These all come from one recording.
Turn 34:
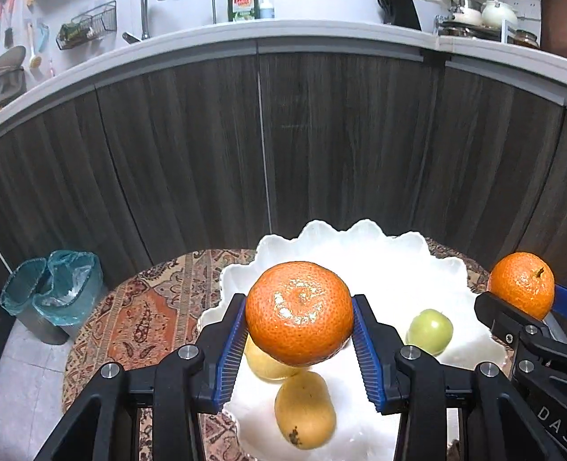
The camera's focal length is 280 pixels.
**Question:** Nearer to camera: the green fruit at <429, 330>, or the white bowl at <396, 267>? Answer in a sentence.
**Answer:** It's the green fruit.

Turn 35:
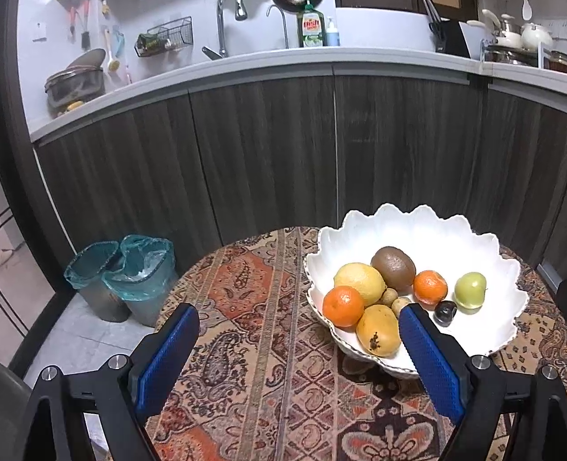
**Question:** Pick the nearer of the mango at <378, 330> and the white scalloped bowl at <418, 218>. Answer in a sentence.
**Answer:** The nearer one is the mango.

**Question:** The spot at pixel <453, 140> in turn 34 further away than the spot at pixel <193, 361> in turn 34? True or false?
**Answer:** true

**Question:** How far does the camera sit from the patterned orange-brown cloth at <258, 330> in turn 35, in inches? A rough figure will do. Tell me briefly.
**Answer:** Looks like 13 inches.

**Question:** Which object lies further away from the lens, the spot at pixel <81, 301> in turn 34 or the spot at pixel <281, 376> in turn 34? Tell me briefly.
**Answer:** The spot at pixel <81, 301> in turn 34, by depth.

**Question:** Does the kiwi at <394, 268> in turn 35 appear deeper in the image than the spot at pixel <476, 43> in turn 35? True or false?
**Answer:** false

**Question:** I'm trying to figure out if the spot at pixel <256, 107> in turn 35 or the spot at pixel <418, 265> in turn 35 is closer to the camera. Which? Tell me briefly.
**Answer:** The spot at pixel <418, 265> in turn 35, it seems.

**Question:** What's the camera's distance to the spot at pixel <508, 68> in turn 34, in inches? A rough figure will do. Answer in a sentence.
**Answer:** It's about 12 inches away.

